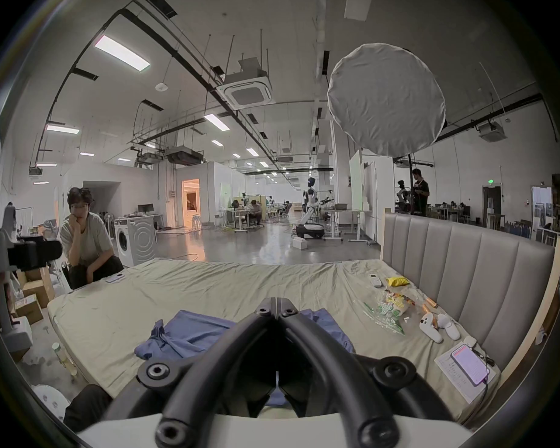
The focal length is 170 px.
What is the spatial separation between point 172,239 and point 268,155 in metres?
5.644

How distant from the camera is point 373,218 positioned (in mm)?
3447

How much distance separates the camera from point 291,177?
7721 mm

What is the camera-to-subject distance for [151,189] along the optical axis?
21.349ft

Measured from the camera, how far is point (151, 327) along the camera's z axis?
45.4 cm

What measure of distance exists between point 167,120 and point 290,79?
554.7 cm

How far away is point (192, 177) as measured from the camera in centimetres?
715.0

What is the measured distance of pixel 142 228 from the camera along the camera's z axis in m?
2.264

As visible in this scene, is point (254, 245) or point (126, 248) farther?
point (254, 245)

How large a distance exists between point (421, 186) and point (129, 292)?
4.815m

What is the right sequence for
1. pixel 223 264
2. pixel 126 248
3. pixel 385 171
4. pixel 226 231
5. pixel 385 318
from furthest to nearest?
pixel 226 231 > pixel 385 171 > pixel 126 248 > pixel 223 264 > pixel 385 318

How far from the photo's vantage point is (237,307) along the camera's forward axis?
66.2cm

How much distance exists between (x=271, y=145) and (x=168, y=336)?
9.264 meters

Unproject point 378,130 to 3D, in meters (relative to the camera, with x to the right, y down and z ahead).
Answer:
(0.703, -0.662, 0.978)

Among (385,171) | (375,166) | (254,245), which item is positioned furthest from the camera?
(254,245)

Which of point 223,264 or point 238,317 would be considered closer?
point 238,317

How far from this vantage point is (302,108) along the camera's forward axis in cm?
620.9

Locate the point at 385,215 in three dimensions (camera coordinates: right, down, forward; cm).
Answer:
(73.6, -6.2, 106.2)

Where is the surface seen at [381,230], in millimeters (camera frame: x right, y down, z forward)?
(1955, 127, 2973)

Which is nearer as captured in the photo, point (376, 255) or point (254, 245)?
point (376, 255)

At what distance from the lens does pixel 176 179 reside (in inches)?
281.41

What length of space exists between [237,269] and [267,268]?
206 mm

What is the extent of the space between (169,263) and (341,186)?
5679 millimetres
